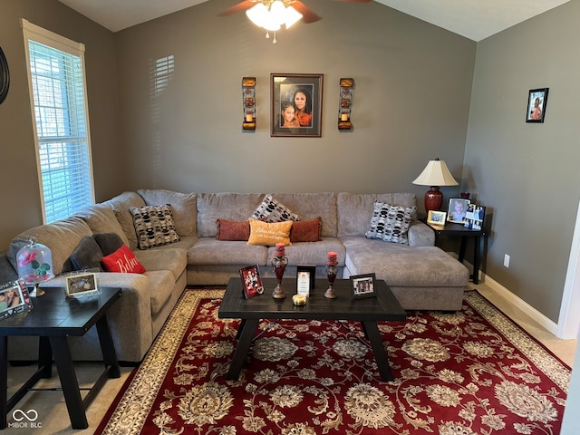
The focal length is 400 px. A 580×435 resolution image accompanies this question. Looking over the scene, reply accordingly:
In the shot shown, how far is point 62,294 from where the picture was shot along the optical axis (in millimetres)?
2354

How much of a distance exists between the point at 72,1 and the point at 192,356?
10.0 ft

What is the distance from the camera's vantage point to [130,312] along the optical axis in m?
2.54

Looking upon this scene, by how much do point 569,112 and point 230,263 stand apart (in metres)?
3.05

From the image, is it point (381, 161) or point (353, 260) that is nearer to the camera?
point (353, 260)

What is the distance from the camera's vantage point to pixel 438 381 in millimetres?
2559

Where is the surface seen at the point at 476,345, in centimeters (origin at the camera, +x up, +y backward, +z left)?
(-95, -300, -138)

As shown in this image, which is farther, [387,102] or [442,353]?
[387,102]

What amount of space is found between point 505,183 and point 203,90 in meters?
3.28

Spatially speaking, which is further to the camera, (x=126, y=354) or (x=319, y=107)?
(x=319, y=107)

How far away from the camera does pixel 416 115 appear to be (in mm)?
4582

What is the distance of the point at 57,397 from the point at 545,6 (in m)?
4.47

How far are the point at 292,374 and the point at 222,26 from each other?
3612mm

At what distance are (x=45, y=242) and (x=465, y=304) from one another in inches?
136

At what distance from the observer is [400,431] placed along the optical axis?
212 cm

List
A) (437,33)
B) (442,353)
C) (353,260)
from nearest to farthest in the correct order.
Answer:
1. (442,353)
2. (353,260)
3. (437,33)

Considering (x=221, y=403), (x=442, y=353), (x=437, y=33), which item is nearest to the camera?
(x=221, y=403)

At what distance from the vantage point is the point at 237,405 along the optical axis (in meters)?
2.29

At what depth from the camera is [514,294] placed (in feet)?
12.3

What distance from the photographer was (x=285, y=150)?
4637 millimetres

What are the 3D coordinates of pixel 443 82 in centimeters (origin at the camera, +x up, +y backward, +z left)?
(152, -452, -172)

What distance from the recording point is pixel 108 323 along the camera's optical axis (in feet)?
8.38

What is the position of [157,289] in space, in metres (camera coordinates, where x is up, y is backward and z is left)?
(-0.51, -2.88, 0.95)
